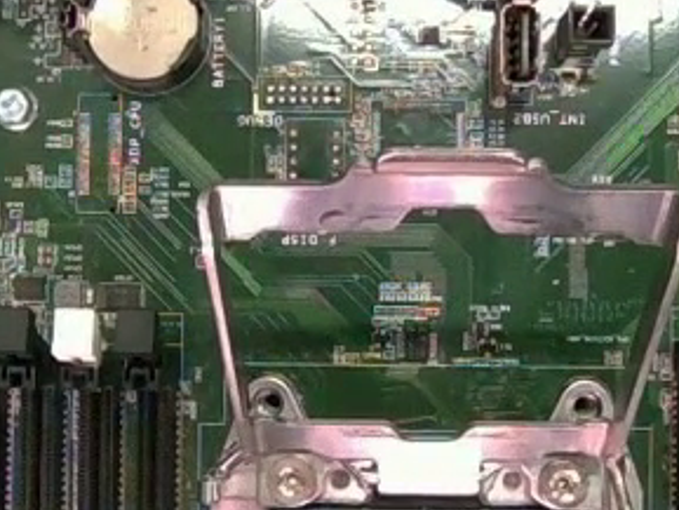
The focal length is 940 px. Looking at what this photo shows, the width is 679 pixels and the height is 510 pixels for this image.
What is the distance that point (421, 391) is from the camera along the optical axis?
6.46 inches

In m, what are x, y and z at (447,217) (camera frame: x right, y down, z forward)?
(0.019, -0.007, 0.165)

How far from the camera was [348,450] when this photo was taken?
0.522ft

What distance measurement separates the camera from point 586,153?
165mm

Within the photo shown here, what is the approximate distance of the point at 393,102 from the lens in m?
0.17

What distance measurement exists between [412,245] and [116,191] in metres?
0.05

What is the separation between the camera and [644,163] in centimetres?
16.5

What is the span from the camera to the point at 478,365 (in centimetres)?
16.4

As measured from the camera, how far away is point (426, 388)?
164mm

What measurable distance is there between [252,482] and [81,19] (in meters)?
0.09

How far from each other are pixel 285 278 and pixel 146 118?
38mm

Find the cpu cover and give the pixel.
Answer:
(440, 203)

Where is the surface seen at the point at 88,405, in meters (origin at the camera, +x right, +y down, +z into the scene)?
(-0.043, 0.026, 0.163)

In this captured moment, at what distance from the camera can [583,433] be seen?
15.8 cm

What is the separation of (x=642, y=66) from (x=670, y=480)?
0.07 meters
